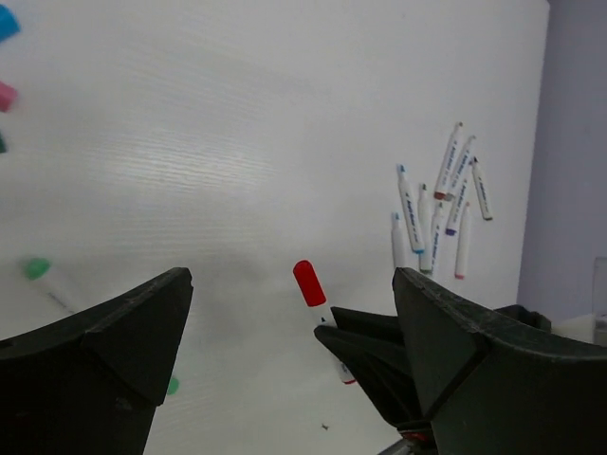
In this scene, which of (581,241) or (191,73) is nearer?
(191,73)

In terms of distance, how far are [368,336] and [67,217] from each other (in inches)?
7.54

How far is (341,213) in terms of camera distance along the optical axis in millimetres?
357

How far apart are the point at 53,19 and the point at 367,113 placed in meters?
0.26

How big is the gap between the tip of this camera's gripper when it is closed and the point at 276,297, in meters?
0.17

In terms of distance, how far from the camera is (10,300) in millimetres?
193

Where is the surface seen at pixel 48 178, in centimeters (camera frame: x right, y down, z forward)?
(-13.9, -2.9, 19.8)

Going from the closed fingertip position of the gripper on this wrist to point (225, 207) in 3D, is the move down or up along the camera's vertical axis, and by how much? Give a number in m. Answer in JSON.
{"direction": "up", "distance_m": 0.035}

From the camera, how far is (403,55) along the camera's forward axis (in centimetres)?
39.7

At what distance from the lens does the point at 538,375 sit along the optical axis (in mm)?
57

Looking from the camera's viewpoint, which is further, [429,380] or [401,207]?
[401,207]

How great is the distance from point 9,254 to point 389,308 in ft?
1.16

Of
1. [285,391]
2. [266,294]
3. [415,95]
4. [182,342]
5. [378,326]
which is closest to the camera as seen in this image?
[378,326]

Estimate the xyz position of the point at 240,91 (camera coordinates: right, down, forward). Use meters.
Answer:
(-0.048, -0.103, 0.270)

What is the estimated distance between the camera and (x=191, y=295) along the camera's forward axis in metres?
0.15

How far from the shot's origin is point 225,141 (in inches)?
10.48

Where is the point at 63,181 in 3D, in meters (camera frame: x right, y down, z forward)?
(-0.134, -0.028, 0.203)

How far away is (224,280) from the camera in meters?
0.28

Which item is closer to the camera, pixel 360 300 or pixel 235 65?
pixel 235 65

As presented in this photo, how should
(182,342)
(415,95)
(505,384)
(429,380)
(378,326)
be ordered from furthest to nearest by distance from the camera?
1. (415,95)
2. (182,342)
3. (378,326)
4. (429,380)
5. (505,384)

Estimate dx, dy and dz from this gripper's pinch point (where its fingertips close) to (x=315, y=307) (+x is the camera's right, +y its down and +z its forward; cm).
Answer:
(1.2, 3.1, 8.6)

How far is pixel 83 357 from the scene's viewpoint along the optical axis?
0.08m

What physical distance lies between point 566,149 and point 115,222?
2.593 feet

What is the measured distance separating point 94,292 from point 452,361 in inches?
8.14

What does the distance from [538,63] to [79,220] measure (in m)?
0.78

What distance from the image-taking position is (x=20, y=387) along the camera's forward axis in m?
0.06

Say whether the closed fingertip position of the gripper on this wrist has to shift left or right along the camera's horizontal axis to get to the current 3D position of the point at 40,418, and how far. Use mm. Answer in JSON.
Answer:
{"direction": "left", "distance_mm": 41}
